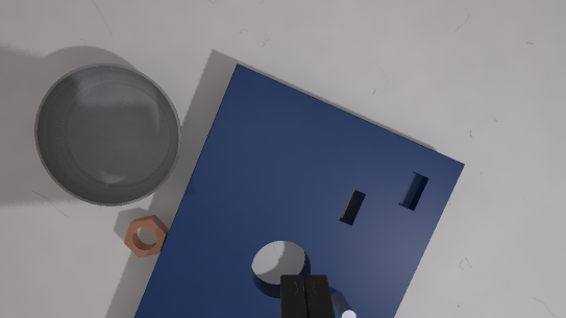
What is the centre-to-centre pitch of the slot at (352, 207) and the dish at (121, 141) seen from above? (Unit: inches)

roughly 5 inches

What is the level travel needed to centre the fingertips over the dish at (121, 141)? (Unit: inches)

roughly 4 inches

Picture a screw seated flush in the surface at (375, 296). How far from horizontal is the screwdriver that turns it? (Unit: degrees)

roughly 90°

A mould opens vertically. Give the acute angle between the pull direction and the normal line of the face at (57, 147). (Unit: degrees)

roughly 57°

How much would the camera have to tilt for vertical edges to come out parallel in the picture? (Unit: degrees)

roughly 82°

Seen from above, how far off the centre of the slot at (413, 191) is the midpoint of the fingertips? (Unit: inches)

roughly 3 inches

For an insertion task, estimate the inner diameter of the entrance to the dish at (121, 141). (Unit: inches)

roughly 3 inches

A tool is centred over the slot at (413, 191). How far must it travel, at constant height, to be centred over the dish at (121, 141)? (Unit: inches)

roughly 6 inches

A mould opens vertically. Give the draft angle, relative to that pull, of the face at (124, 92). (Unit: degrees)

roughly 90°

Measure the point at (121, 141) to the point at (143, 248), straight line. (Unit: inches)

roughly 2 inches

